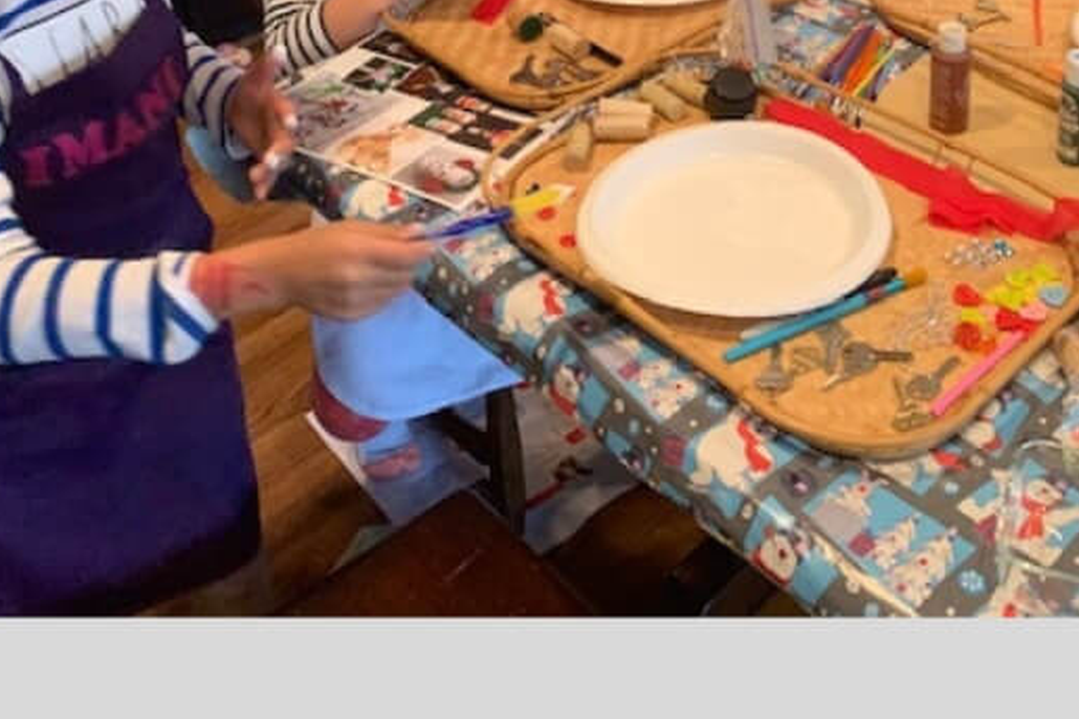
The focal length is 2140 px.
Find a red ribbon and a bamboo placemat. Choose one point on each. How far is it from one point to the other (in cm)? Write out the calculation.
Red ribbon: at (939, 183), depth ≈ 159.7 cm
Bamboo placemat: at (883, 323), depth ≈ 147.8 cm
Offset across the image ≈ 11.1 cm
Depth offset = 159.7 − 147.8 = 11.9 cm
Straight-line distance = √(offset across the image² + depth offset²) = √(11.1² + 11.9²) = 16.3 cm
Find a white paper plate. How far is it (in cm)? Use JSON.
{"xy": [736, 219], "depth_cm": 158.2}
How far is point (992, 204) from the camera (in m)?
1.57
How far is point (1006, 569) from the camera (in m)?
1.32
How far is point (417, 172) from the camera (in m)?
1.66
